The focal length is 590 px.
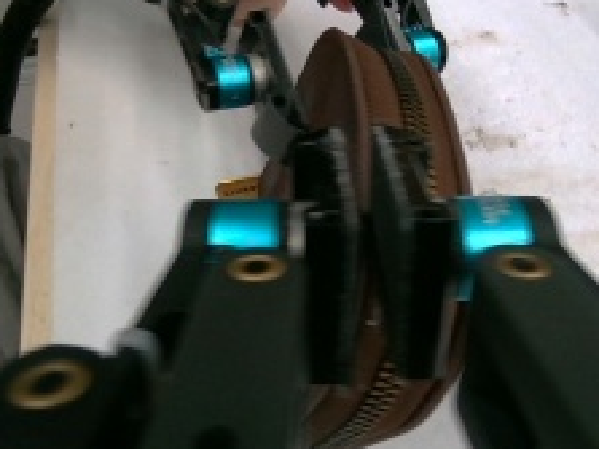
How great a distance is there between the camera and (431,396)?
0.385 ft

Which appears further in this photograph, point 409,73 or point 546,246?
point 409,73

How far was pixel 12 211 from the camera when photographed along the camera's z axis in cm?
34.5

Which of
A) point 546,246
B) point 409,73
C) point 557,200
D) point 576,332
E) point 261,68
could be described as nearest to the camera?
point 576,332

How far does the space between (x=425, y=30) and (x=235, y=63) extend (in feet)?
0.213

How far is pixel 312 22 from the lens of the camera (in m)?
0.300

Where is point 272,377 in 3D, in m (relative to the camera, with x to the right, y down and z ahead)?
(-0.003, 0.015, 0.056)

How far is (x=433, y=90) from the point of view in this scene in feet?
0.456

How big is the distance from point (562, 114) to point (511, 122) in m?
0.023

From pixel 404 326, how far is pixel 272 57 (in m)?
0.099

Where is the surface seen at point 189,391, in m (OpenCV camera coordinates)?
(-0.010, 0.016, 0.055)

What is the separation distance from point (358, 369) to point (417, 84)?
7.0 cm

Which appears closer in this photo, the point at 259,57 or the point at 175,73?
the point at 259,57

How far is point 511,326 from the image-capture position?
64mm

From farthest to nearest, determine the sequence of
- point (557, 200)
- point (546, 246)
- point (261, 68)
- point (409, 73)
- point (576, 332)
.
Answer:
point (557, 200) → point (261, 68) → point (409, 73) → point (546, 246) → point (576, 332)

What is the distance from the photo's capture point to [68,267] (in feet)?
0.690

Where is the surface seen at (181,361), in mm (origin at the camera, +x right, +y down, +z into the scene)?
(-12, 14, 59)

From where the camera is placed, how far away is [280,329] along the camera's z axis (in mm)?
63

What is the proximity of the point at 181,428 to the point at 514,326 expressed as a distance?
0.119 ft

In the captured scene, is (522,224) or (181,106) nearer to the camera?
(522,224)

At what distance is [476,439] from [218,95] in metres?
0.116

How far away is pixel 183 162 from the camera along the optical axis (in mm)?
240

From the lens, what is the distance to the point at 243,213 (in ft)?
0.302
